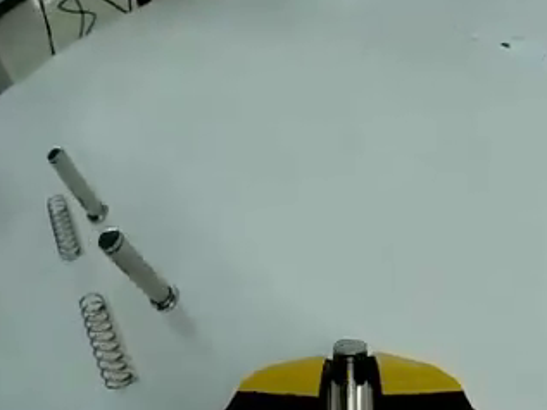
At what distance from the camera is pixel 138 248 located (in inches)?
8.38

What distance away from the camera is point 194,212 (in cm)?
22.4

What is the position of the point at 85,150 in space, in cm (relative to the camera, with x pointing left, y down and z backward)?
(16.7, -4.6, -28.8)

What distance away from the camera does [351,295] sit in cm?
17.4

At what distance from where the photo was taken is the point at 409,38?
0.33 m

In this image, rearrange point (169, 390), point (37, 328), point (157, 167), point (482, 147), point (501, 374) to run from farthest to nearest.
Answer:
point (157, 167)
point (482, 147)
point (37, 328)
point (169, 390)
point (501, 374)

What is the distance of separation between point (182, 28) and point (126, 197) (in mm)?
281

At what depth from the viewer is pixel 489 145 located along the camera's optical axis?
22.2 centimetres

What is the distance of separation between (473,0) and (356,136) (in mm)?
365

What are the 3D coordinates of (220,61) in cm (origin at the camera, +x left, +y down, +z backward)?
(5.7, -14.2, -34.3)

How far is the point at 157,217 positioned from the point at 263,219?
0.229 feet

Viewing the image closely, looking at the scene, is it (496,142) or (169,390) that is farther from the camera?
(496,142)

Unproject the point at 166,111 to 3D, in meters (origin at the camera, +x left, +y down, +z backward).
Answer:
(0.095, -0.080, -0.302)

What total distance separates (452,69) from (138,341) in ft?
1.07

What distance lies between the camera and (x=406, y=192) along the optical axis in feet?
0.68

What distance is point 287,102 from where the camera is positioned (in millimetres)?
281

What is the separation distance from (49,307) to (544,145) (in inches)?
14.29

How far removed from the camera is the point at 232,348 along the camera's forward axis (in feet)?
0.55

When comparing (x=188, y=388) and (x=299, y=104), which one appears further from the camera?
(x=299, y=104)

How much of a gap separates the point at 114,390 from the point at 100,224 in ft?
0.37

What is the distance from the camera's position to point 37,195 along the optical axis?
264 millimetres

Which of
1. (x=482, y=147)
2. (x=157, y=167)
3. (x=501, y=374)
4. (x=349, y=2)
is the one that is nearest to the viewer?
(x=501, y=374)

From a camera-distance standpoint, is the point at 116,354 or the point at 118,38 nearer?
the point at 116,354
